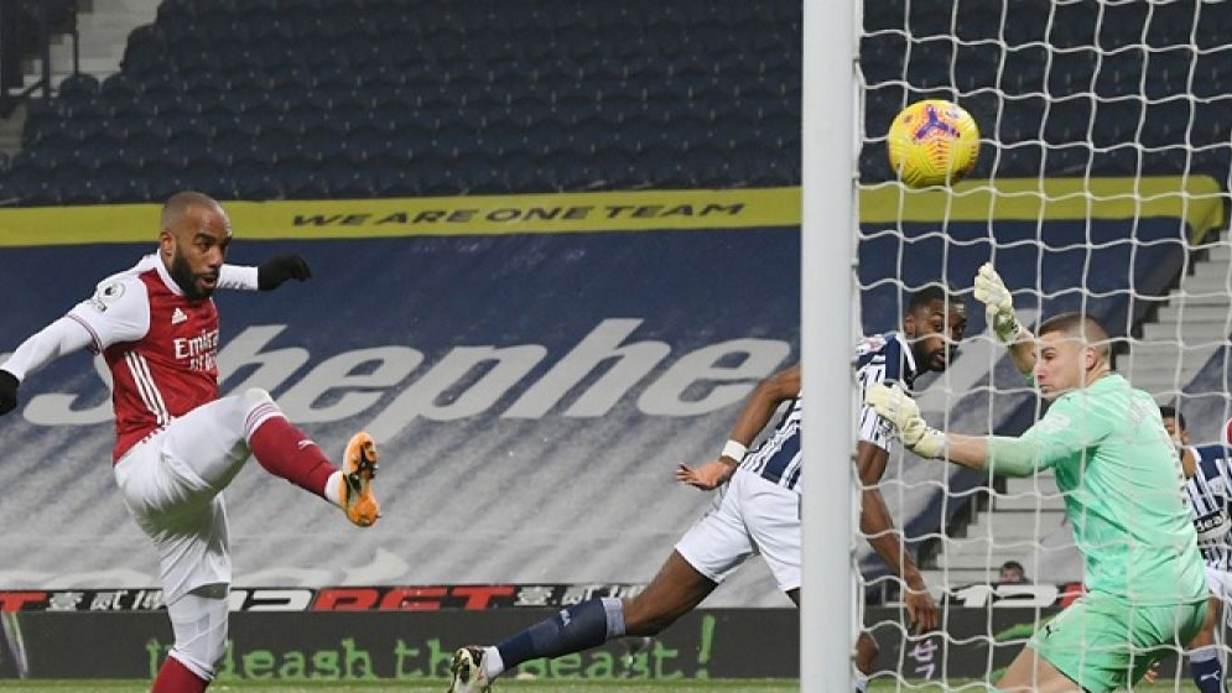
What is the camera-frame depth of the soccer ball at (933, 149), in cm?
1449.2
